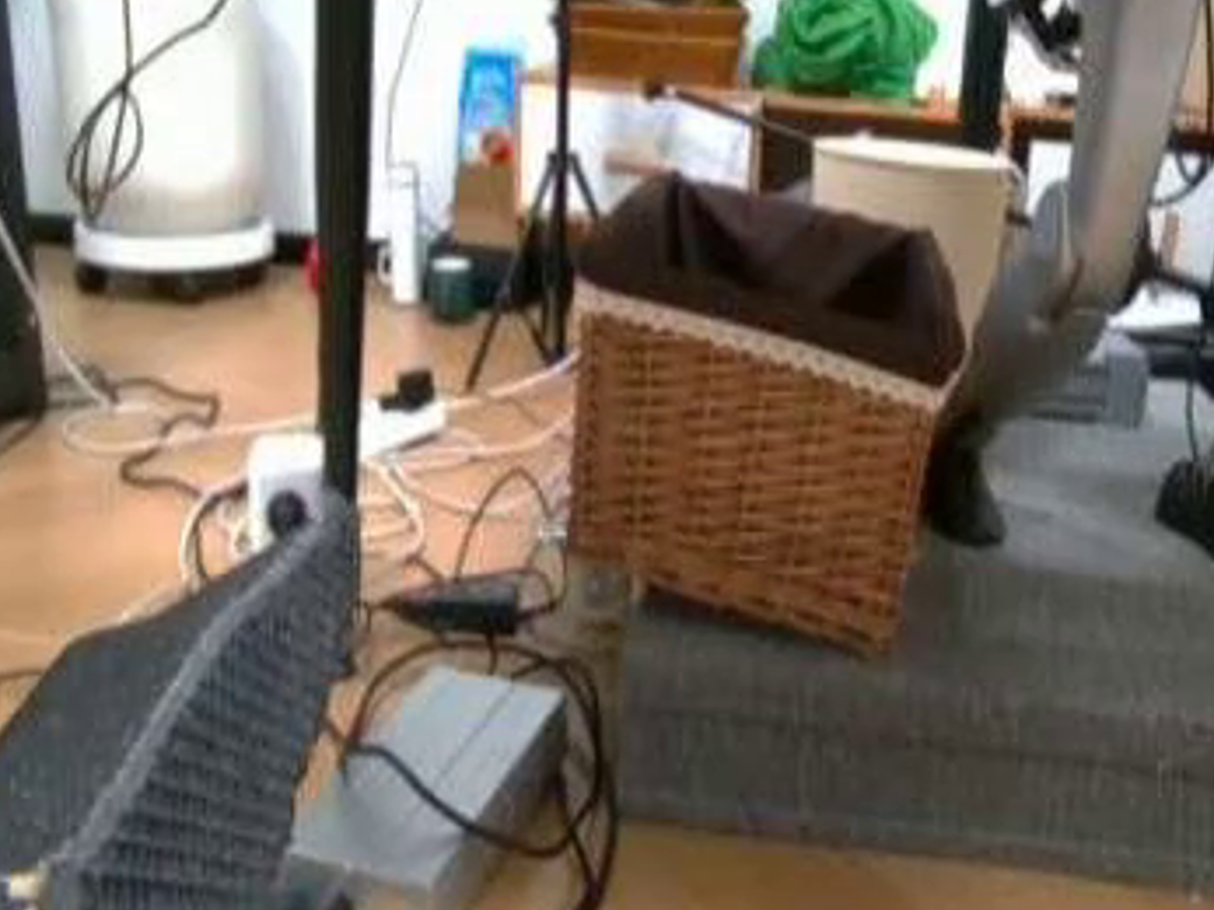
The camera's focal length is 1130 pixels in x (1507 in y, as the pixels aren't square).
Measured along its longest side, the wicker basket at pixel 750,463 is about 0.288 m.
